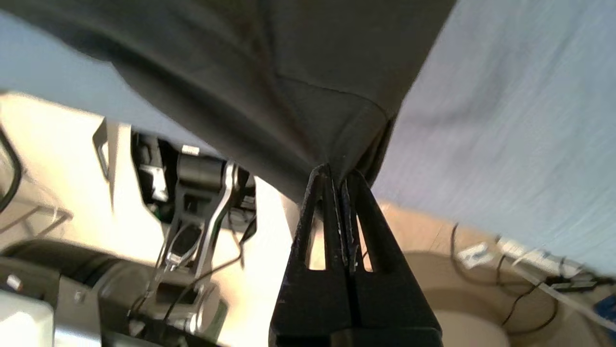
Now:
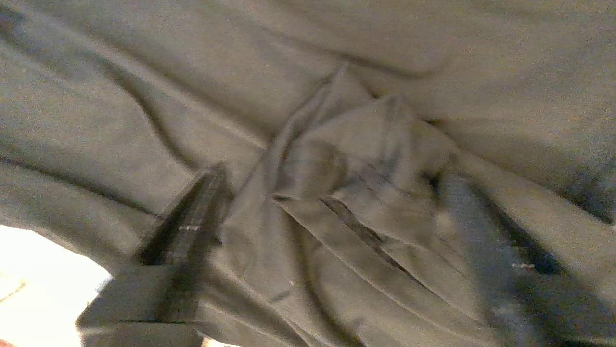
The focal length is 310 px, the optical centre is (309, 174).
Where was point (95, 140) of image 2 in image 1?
out of view
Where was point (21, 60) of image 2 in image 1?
out of view
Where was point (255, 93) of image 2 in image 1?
out of view
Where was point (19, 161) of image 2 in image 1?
out of view
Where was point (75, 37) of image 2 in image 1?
out of view
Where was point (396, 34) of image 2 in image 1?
out of view
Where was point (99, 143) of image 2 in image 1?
out of view
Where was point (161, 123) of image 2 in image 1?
out of view
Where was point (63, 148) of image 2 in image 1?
out of view
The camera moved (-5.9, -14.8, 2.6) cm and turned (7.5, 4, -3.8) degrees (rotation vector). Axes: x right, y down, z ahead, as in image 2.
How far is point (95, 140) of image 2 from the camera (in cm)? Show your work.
Same point in image 1: out of view, so can't triangulate
Estimated depth ≈ 17.6 cm
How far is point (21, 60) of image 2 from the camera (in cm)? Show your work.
Same point in image 1: out of view, so can't triangulate
Estimated depth ≈ 16.5 cm
